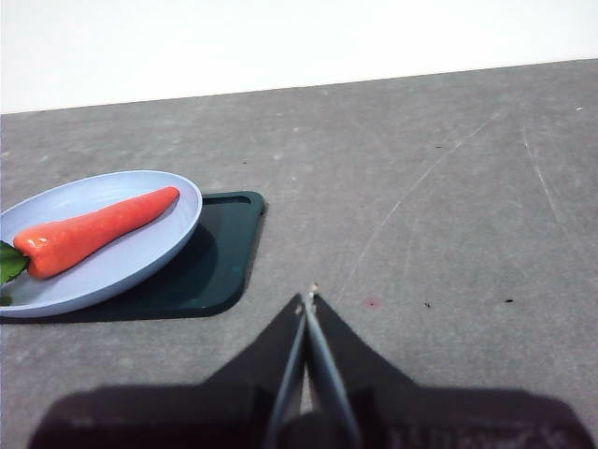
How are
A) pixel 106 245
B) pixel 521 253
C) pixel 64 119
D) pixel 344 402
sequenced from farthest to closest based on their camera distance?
1. pixel 64 119
2. pixel 106 245
3. pixel 521 253
4. pixel 344 402

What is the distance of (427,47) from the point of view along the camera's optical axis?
69.1 cm

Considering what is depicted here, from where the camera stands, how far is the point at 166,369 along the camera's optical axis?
26.5 centimetres

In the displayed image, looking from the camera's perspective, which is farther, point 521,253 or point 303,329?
point 521,253

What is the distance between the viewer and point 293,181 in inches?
17.69

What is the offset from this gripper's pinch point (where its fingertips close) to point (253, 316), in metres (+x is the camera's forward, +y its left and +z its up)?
(0.170, 0.038, -0.035)

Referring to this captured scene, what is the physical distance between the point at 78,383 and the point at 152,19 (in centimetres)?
61.2

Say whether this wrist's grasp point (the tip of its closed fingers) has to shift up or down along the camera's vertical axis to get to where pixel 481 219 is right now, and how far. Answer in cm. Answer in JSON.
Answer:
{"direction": "up", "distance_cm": 3.3}

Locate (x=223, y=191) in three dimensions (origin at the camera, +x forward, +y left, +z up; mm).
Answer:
(448, 88, 34)

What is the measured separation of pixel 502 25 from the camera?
66.7 cm

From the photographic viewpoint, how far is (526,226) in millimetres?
340

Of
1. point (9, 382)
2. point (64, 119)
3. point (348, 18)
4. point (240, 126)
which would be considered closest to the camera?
point (9, 382)

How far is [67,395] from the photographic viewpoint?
256 millimetres

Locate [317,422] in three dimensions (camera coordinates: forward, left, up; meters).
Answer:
(0.095, -0.002, -0.045)

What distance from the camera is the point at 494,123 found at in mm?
511

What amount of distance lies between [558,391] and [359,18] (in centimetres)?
61.2

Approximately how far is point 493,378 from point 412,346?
1.83 inches

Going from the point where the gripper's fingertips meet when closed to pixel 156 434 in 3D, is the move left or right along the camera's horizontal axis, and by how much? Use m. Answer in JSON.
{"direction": "left", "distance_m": 0.020}

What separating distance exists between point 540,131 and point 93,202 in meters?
0.48

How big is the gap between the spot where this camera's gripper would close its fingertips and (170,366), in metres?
0.18

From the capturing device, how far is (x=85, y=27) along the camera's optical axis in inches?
27.43

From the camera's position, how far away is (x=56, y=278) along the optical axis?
33.4cm

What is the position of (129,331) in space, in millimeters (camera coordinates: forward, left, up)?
(295, 123, -75)

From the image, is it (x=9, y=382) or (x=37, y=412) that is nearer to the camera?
(x=37, y=412)

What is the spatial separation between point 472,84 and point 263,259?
1.569 ft

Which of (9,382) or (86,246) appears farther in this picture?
(86,246)

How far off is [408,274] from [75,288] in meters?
0.25
